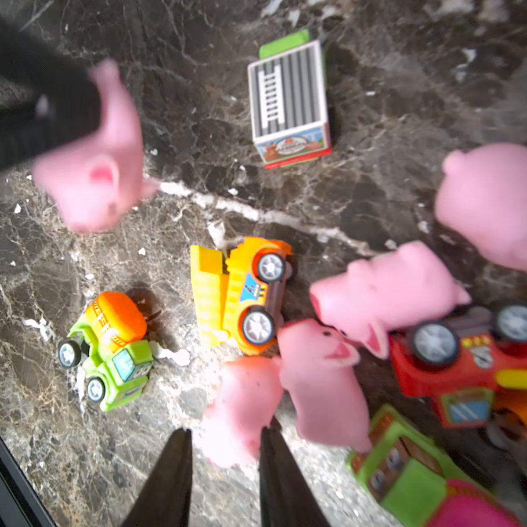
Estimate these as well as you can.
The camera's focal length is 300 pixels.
To line up on the pink pig @ [525, 207], the camera view shows the gripper should go up.
The TCP must translate sideways to align with the green vehicle @ [106, 333], by 5.8 centimetres left.
Relative to the jaws, the side-to-side position of the pink pig @ [525, 207] is 9.2 centimetres right.
Ignoring sideways offset, the green vehicle @ [106, 333] is ahead of the fingertips along the approach axis by 5.6 centimetres.
